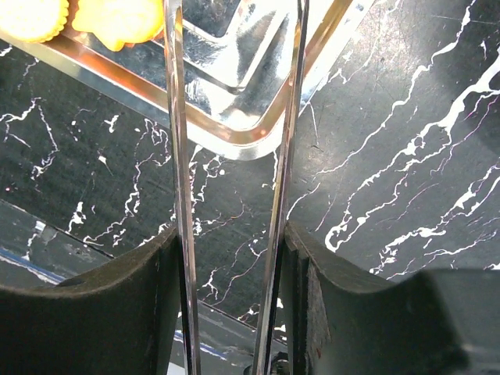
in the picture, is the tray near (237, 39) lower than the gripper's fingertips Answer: No.
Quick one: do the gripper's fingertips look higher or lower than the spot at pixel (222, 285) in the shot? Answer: In the shot, the gripper's fingertips appear higher than the spot at pixel (222, 285).
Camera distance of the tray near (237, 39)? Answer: The depth is 0.197 m.
